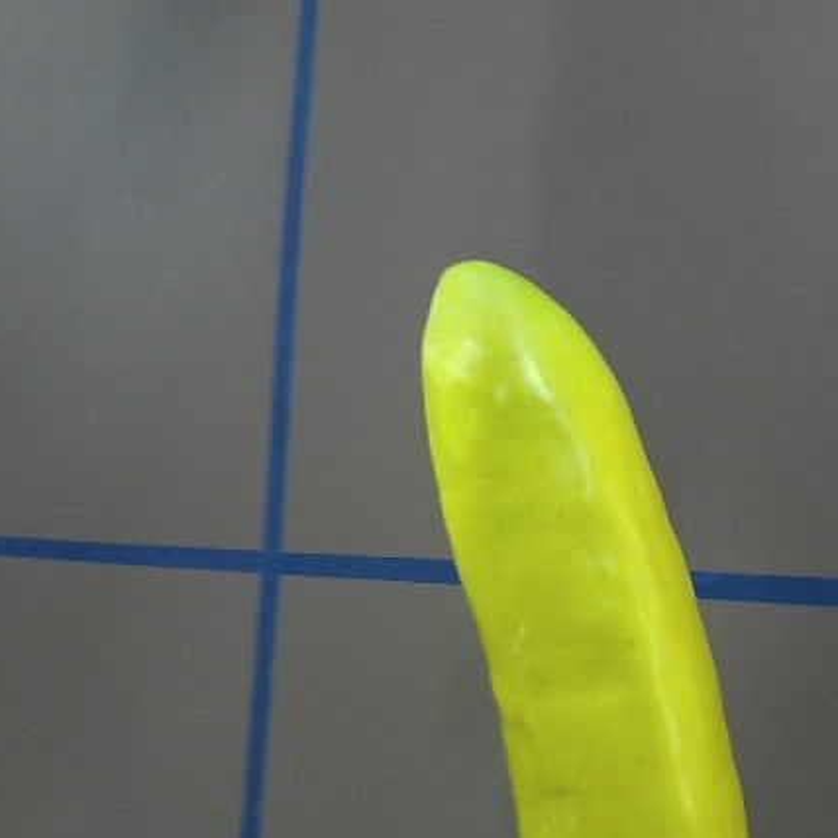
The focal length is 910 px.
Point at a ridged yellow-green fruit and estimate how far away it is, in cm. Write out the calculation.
Location: (570, 564)
Edges: (480, 627), (689, 582)
Size in pixels = √((689 − 480)² + (627 − 582)²) = 214 px
True size ≈ 3.6 cm
Depth = focal length × true size ÷ size in pixels = 910 × 3.6 ÷ 214 = 15.3 cm
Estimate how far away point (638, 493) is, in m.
0.15
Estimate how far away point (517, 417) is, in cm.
15.0
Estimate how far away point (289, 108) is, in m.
0.44
